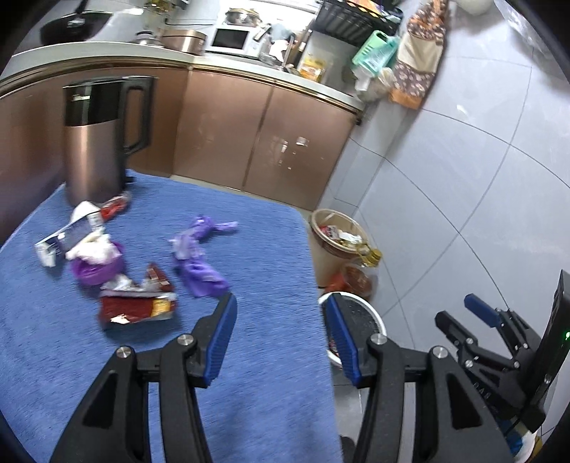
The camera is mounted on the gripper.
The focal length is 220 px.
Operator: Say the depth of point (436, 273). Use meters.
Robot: It's about 0.501 meters away.
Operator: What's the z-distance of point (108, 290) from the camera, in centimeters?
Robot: Approximately 18.6 centimeters.
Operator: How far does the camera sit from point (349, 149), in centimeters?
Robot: It's about 99.8 centimeters away.
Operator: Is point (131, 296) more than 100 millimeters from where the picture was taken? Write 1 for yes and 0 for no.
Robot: 1
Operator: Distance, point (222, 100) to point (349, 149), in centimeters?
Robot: It comes to 69.0 centimeters.
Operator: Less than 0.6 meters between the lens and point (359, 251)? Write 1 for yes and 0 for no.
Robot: 0
